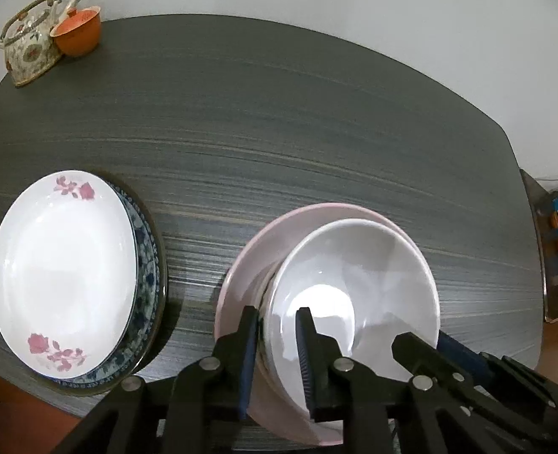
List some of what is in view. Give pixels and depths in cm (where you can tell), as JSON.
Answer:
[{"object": "grey-striped table", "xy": [280, 122], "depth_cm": 27.3}, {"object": "pink plate", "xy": [254, 256]}, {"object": "blue patterned plate", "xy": [149, 274]}, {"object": "floral teapot", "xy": [26, 50]}, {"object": "orange cup", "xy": [77, 34]}, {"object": "white bowl", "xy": [356, 269]}]

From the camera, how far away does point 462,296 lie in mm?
262

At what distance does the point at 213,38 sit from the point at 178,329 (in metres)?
0.390

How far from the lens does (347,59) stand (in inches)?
14.01

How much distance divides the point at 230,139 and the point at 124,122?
0.124m

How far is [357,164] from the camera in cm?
27.7

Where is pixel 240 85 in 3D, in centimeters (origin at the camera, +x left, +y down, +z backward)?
(4.7, -17.3, -28.3)

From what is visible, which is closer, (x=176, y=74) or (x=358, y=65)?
(x=176, y=74)

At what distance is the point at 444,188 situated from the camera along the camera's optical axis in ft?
1.000

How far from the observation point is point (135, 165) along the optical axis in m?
0.222

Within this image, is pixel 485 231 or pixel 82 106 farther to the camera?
pixel 485 231

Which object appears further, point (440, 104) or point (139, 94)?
point (440, 104)

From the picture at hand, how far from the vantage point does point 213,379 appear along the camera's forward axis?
0.068 metres

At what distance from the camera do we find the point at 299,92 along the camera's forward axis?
298mm

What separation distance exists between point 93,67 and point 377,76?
438mm

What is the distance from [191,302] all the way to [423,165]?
12.69 inches

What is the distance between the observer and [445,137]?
34.9cm

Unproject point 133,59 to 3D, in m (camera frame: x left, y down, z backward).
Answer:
(0.203, -0.240, -0.269)
